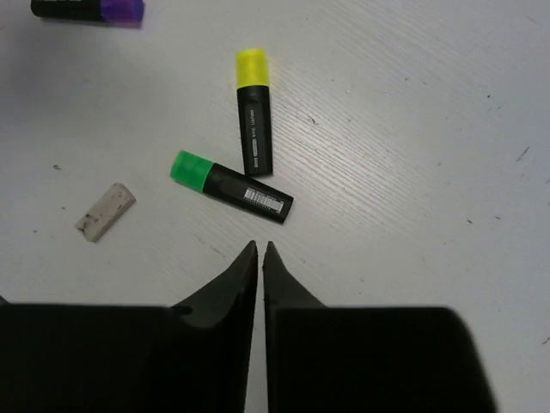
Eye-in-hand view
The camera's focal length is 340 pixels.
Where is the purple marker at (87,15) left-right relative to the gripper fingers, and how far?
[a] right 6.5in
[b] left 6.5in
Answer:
[b]
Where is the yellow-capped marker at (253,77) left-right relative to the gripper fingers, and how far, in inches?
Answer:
left 0.5in
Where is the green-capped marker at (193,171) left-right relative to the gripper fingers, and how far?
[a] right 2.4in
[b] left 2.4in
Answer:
[b]
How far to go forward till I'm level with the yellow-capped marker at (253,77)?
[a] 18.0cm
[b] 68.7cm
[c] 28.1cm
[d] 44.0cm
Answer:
[a]
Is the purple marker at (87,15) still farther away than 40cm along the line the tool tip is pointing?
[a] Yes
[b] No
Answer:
[b]
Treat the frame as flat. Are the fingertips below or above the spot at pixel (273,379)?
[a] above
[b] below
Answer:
[a]
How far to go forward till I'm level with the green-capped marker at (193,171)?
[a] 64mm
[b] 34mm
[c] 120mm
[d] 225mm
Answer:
[c]
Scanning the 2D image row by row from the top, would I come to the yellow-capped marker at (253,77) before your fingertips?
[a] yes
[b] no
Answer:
[a]
